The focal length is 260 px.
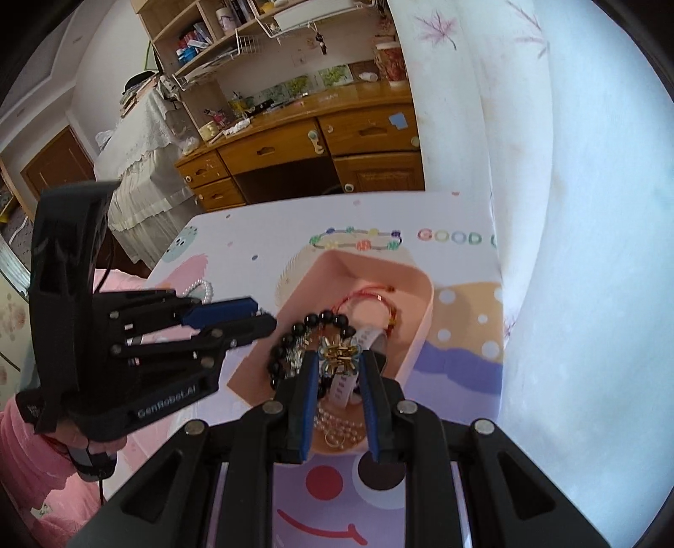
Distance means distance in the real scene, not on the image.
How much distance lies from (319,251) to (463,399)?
10.04 inches

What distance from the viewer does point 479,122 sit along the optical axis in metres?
0.273

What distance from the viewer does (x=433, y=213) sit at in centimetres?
32.8

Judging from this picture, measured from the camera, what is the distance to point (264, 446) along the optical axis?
0.200 feet

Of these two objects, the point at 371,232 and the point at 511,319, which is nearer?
the point at 511,319

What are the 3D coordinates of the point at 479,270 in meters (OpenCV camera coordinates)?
(0.156, -0.022, 0.255)

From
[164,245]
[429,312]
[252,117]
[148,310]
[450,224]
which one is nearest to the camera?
[148,310]

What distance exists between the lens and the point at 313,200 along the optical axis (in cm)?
43.6

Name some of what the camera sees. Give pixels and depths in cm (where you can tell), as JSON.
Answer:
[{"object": "pink tray", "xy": [421, 333], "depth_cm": 19.9}, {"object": "pink sleeve", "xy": [25, 455]}, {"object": "gold hair clip", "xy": [338, 355], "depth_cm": 12.1}]

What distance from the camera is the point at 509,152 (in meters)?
0.152

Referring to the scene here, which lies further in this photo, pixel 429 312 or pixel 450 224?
pixel 450 224

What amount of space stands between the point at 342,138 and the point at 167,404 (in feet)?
2.733

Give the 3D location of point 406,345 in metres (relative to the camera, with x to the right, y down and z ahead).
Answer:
(0.064, 0.051, 0.230)

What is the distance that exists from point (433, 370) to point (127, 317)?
0.795ft

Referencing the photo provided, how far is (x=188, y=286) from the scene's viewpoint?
1.325ft

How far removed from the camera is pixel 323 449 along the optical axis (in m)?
0.169

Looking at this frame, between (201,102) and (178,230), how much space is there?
30.18 inches

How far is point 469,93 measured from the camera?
247mm
